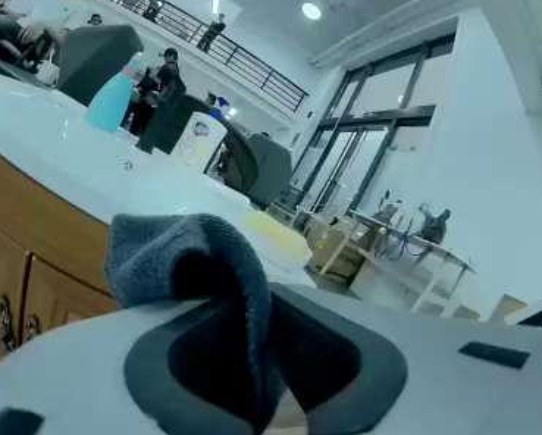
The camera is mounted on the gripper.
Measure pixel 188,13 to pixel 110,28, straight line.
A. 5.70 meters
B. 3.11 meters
A
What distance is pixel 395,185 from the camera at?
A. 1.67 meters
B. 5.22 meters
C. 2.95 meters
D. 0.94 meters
C
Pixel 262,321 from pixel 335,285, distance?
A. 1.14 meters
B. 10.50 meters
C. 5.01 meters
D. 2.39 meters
D
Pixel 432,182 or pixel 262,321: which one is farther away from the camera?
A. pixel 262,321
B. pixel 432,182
B
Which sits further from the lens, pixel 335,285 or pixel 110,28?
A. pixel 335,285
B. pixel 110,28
A
